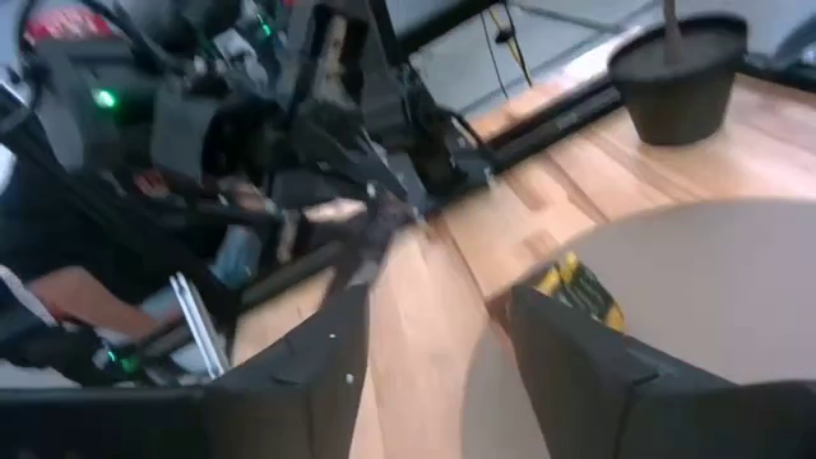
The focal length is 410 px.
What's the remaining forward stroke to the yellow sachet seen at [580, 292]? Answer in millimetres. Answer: 167mm
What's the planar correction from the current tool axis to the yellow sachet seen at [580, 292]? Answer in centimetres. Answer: right by 11.6cm, then down by 9.0cm
